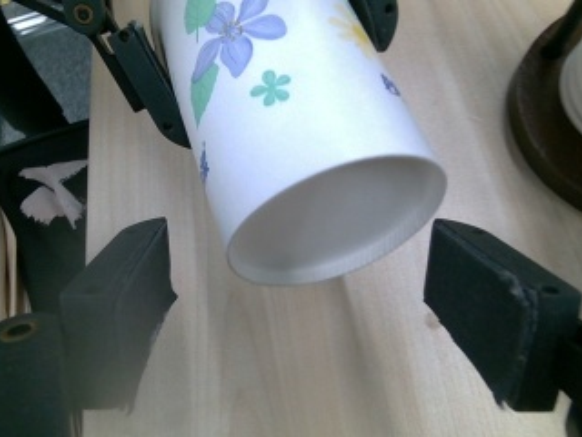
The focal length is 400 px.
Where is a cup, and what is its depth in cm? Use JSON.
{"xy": [333, 213], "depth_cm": 10.1}
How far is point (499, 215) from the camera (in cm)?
16.3
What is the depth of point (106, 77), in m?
0.229
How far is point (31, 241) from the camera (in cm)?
29.4
